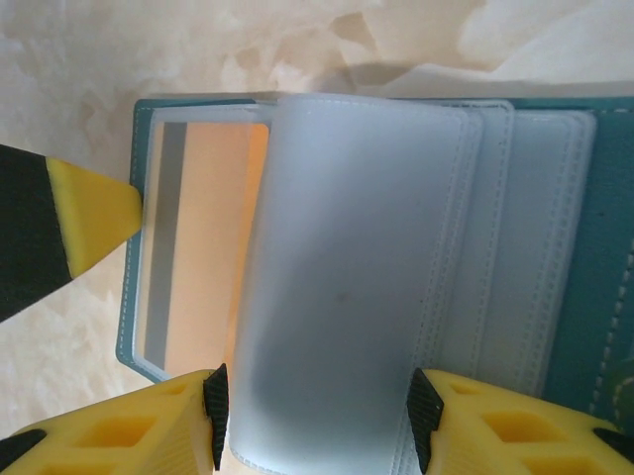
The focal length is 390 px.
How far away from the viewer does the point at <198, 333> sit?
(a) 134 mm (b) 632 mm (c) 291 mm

(a) 134 mm

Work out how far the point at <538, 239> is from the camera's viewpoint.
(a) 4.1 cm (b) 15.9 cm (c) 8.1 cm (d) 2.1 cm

(c) 8.1 cm

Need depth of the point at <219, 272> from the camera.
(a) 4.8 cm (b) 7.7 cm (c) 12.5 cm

(c) 12.5 cm

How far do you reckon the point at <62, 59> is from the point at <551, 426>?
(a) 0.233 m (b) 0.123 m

(a) 0.233 m

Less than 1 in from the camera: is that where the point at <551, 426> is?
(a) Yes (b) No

(b) No

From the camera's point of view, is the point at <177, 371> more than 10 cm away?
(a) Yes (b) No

(a) Yes

